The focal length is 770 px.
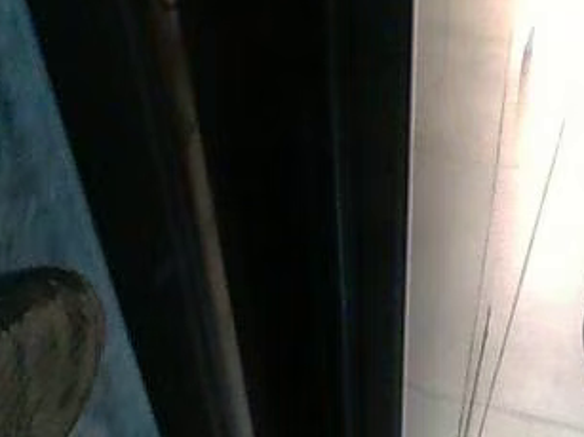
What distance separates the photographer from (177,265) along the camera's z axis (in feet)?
0.457

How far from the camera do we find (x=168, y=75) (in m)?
0.119

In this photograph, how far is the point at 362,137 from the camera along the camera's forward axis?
14.1 centimetres

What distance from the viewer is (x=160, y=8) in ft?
0.373

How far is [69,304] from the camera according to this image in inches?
3.58
